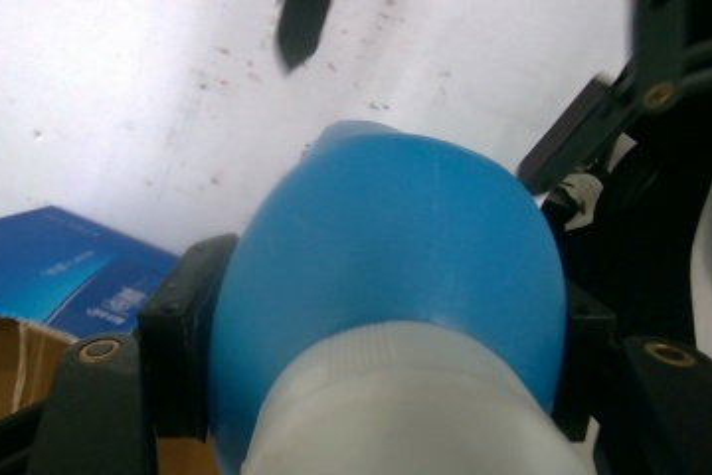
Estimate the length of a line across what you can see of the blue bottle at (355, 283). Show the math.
True size ≈ 6.1 cm
Endpoints: (217, 312), (552, 244)
Size in pixels = sqrt((552 - 217)^2 + (312 - 244)^2) = 342 px
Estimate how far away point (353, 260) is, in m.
0.069
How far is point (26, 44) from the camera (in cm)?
34.4
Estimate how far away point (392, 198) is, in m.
0.071
